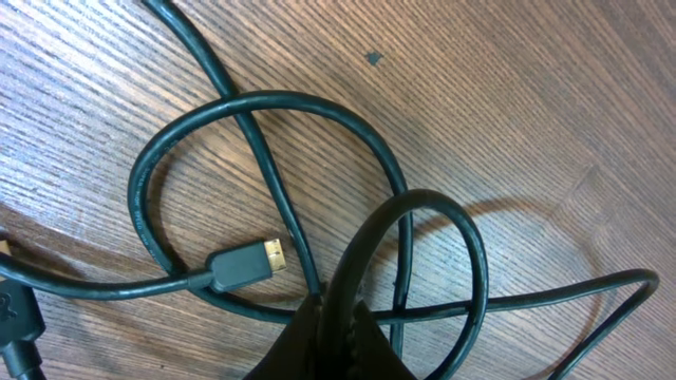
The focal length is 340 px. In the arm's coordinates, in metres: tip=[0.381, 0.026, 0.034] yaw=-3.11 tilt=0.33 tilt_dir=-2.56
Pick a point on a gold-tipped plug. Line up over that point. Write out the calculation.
Gold-tipped plug: at (248, 263)
Where the gripper would land: (306, 246)
Error right in the picture ≈ -0.022 m
Error up in the picture ≈ -0.001 m
Picture right, in the arm's axes = (cos(yaw), sin(yaw)) = (cos(-3.11), sin(-3.11)) = (-1.000, -0.032)
Picture up, in the arm's axes = (-sin(yaw), cos(yaw)) = (0.032, -1.000)
Move = error right · picture right + error up · picture up = -0.022 · (-1.000, -0.032) + (-0.001) · (0.032, -1.000) = (0.022, 0.002) m
Goal = tip + move = (0.381, 0.026) + (0.022, 0.002) = (0.403, 0.028) m
Distance to move = √(0.022² + 0.002²) = 0.022 m
Lined up already (within 0.02 m)? 0.022 ≥ 0.02, so no
